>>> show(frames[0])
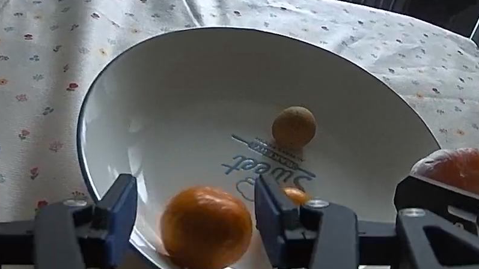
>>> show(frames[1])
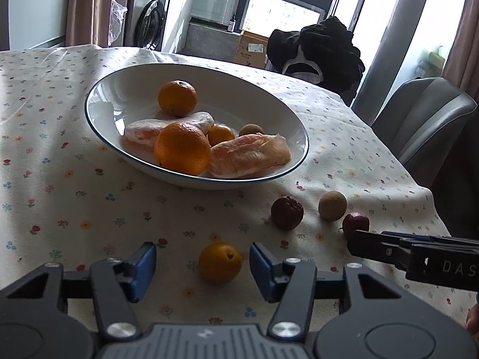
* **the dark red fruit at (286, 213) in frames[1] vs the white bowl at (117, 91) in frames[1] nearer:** dark red fruit
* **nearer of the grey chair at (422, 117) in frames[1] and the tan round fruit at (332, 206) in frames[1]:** tan round fruit
